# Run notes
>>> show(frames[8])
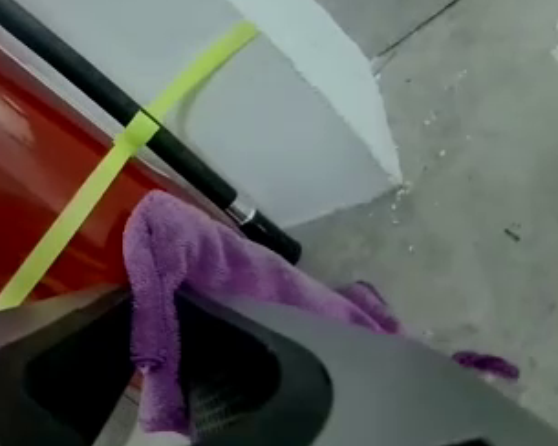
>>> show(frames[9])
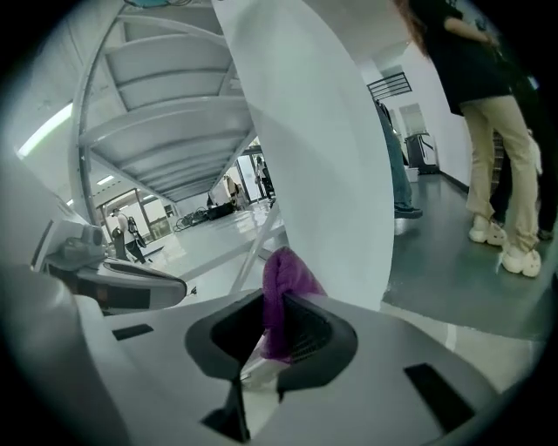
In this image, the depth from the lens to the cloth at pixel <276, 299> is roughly 9.3 cm.
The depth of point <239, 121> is 40.2 cm.
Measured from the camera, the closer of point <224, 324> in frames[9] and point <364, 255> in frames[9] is point <224, 324> in frames[9].
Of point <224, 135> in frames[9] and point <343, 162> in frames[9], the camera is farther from point <224, 135> in frames[9].
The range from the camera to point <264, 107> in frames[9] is 21.6 cm.
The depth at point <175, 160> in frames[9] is 49.6 cm.
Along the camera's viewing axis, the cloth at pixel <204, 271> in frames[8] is 11.2 cm out.
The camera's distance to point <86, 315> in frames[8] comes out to 7.2 cm.
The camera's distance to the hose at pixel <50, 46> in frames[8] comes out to 7.5 cm.
